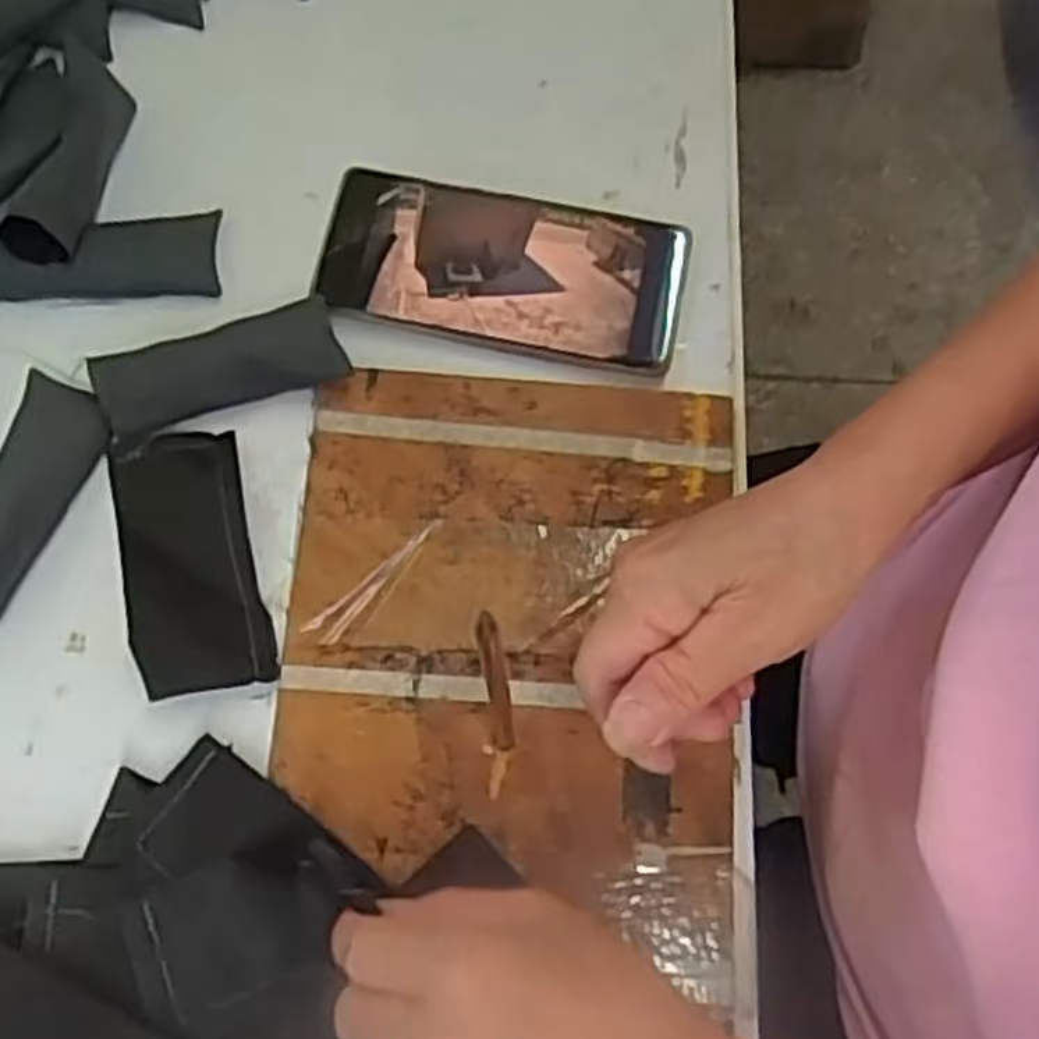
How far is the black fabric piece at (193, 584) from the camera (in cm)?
43.6
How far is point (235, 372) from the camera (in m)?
0.446
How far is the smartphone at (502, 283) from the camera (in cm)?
47.8
